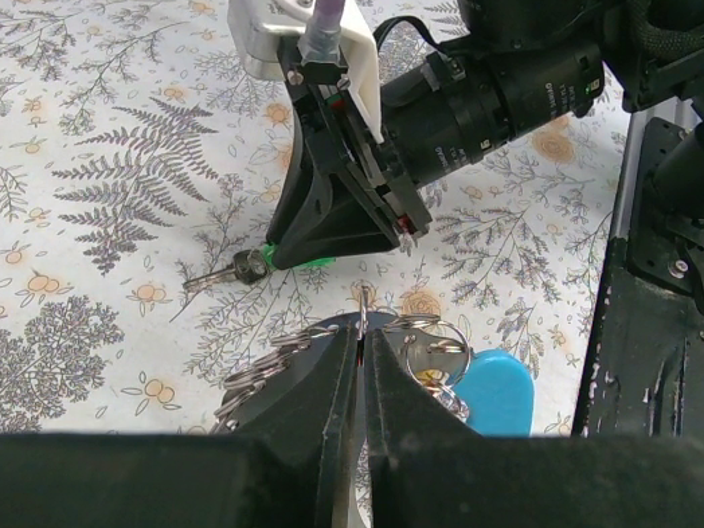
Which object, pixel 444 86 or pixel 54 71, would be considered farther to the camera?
pixel 54 71

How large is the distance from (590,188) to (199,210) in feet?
1.032

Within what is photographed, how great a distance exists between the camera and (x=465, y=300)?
35.0cm

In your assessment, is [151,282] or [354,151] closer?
[354,151]

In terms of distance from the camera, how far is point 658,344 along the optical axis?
13.94 inches

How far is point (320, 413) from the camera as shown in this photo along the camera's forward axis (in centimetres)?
8.6

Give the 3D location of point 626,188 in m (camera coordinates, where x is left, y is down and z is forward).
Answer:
(-0.236, -0.065, 0.439)

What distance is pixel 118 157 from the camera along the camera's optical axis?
36.5 cm

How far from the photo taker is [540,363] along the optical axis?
0.334 meters

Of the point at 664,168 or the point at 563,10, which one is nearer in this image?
the point at 563,10

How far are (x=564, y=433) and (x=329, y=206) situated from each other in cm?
19.9

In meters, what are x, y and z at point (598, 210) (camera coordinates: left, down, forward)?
(-0.202, -0.044, 0.421)

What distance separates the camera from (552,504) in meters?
0.031

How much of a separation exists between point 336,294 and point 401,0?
36.0cm

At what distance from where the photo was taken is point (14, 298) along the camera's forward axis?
29.9cm

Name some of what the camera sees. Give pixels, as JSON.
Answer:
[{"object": "keyring", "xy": [409, 341]}]

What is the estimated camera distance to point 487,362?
17.5 centimetres

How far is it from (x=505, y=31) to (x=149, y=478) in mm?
223
